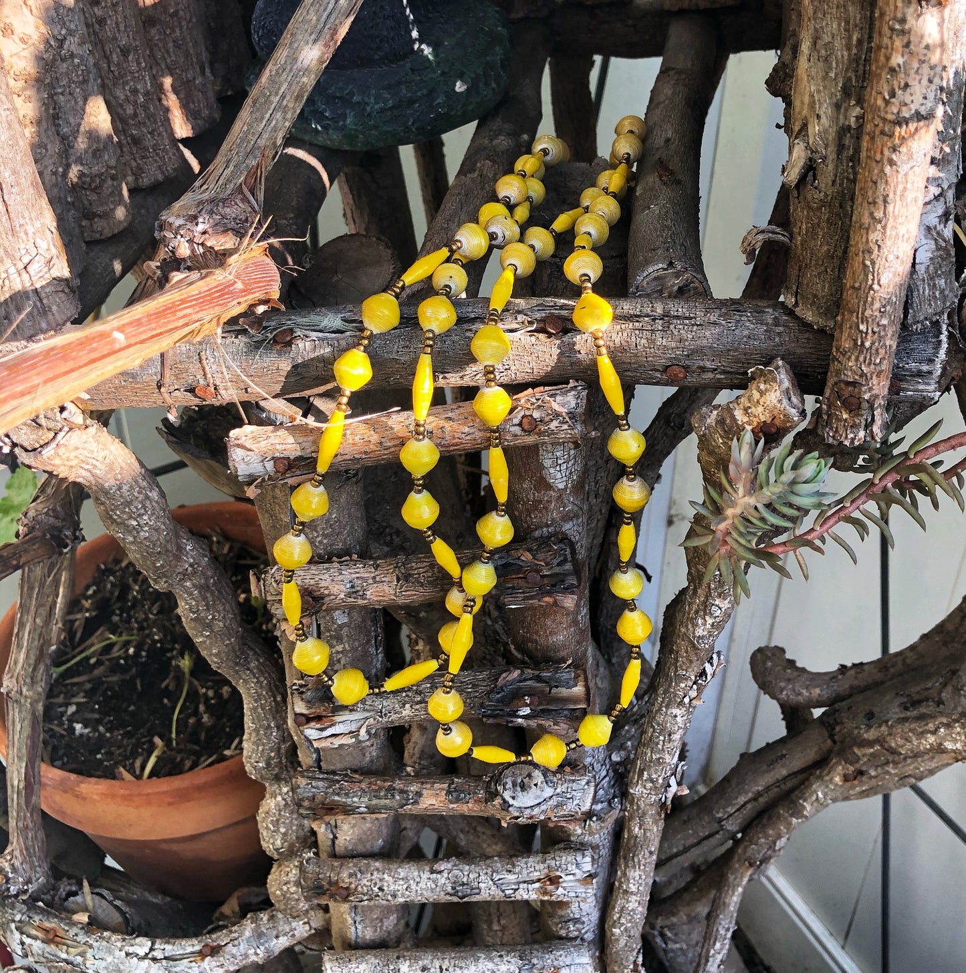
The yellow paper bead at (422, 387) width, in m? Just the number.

0.007

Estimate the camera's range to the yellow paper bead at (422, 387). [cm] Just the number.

47.5

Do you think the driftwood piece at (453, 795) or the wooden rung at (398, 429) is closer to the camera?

wooden rung

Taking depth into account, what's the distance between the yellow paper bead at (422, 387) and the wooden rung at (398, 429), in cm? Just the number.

2.3

